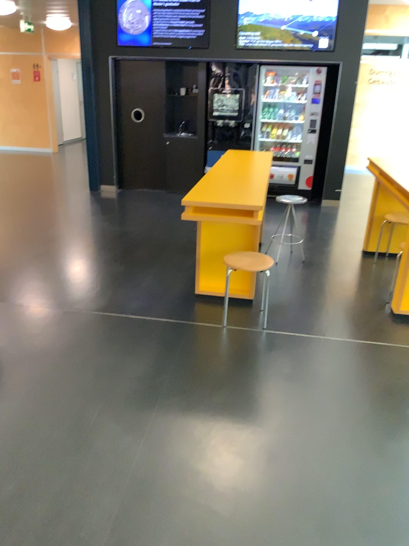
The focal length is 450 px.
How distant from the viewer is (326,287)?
12.5 feet

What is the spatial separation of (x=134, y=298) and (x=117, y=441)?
5.05 ft

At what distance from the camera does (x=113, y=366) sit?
267 centimetres

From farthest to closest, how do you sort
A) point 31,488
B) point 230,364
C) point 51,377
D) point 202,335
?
1. point 202,335
2. point 230,364
3. point 51,377
4. point 31,488

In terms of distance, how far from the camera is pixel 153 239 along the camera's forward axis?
483 cm

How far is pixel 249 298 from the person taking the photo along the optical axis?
357 cm

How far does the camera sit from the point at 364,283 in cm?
391

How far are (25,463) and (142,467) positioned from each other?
51cm

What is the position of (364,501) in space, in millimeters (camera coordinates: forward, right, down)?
(1854, 655, 954)

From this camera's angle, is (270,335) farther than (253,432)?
Yes

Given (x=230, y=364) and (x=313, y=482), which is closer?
(x=313, y=482)

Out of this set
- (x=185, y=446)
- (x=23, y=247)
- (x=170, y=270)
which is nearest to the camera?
(x=185, y=446)

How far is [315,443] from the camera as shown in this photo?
2.14 meters

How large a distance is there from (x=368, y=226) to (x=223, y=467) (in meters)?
3.17

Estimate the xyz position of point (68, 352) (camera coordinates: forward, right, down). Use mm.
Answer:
(2795, -833, 522)

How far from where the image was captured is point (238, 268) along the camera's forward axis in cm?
329

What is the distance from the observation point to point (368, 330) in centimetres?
316

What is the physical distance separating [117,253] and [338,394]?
2.60 m

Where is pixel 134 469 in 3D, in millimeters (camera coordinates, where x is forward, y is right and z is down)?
(1966, -301, 874)

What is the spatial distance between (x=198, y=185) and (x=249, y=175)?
1.58 ft

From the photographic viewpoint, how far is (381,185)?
4469mm

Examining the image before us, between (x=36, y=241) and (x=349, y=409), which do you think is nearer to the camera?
(x=349, y=409)

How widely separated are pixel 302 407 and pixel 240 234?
4.65 ft
